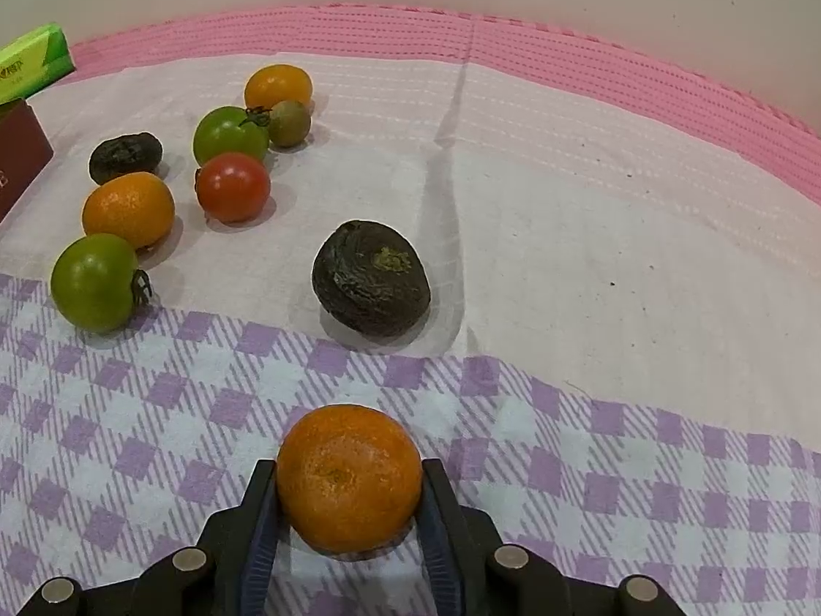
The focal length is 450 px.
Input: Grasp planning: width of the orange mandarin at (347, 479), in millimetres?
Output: 35 millimetres.
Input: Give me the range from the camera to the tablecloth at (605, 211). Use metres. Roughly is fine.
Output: 0.18 metres.
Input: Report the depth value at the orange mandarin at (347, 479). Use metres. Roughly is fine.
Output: 0.10 metres.
